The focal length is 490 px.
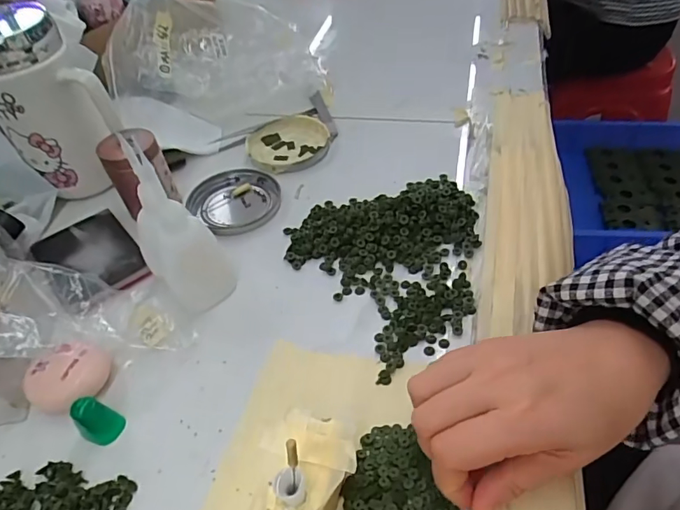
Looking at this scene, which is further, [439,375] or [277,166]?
[277,166]

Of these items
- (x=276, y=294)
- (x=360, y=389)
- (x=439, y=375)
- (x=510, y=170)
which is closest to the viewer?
(x=439, y=375)

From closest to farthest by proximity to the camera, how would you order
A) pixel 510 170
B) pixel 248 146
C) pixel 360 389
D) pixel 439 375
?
pixel 439 375 < pixel 360 389 < pixel 510 170 < pixel 248 146

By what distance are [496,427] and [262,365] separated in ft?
0.519

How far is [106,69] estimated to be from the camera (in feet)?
1.662

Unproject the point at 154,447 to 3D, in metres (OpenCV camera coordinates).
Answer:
(-0.109, 0.114, 0.284)

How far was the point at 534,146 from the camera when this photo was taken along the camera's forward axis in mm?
455

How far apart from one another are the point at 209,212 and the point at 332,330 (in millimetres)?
171

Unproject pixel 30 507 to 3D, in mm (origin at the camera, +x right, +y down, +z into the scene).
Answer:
(-166, 136, 260)

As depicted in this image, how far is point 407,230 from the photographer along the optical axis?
1.252 feet

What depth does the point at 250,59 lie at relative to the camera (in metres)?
0.561

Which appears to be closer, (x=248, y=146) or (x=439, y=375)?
(x=439, y=375)

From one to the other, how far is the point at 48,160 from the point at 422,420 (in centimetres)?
38.0

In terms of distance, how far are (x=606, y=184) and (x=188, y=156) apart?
34.00 inches

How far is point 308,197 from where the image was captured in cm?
44.2

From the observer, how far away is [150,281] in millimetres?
371

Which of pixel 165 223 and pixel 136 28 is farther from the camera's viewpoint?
pixel 136 28

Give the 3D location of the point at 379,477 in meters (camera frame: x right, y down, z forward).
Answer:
(0.021, 0.120, 0.252)

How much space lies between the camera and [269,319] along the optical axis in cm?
34.2

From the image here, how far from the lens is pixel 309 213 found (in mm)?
418

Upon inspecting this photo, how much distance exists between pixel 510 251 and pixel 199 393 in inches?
9.36

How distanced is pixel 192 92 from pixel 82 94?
0.121 meters

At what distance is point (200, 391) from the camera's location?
1.008 feet
